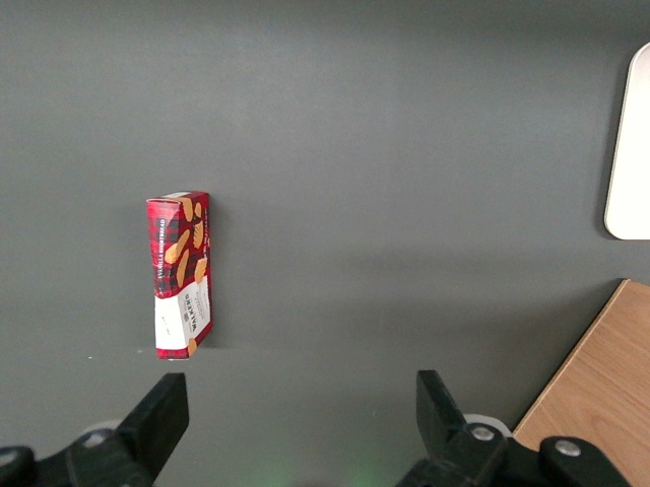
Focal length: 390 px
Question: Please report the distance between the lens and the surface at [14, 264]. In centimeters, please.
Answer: ~54.7 centimeters

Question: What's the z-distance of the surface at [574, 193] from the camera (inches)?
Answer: ~21.3 inches

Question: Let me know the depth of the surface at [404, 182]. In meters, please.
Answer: ~0.533 meters

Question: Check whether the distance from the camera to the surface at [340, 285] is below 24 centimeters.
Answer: no

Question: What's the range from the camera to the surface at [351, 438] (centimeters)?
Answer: ~63.2 centimeters

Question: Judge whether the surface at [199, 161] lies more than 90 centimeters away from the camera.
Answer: no

